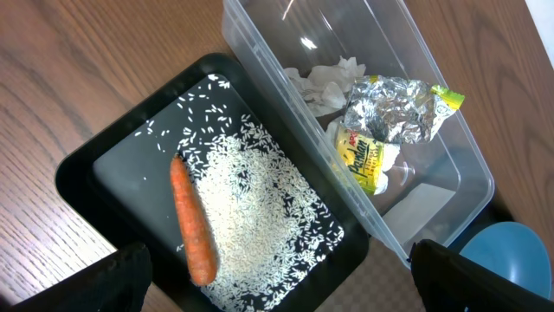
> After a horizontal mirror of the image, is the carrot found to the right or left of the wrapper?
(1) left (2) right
(2) right
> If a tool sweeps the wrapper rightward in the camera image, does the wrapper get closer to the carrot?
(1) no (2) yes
(1) no
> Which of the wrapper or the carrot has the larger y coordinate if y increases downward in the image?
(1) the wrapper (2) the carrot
(2) the carrot
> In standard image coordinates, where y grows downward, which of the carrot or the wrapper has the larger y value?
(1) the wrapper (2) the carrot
(2) the carrot
